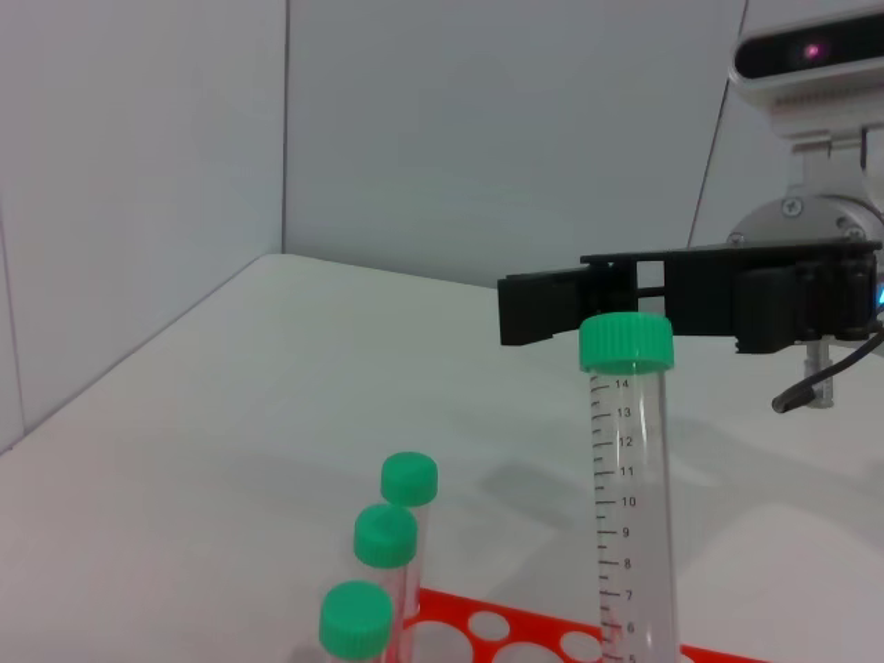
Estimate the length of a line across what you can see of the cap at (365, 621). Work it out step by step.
Actual size ≈ 2.0 cm
Opposite edges: (321, 618), (391, 624)
Apparent size = √((391 - 321)² + (624 - 618)²) = 70 px
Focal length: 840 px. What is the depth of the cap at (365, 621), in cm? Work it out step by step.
Depth = focal length · actual size / apparent size = 840 · 2.0 / 70 = 24.0 cm
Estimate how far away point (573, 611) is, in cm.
41.7
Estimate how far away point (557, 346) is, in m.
0.691
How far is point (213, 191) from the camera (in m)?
0.665
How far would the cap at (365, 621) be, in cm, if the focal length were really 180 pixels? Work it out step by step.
Depth = focal length · actual size / apparent size = 180 · 2.0 / 70 = 5.1 cm
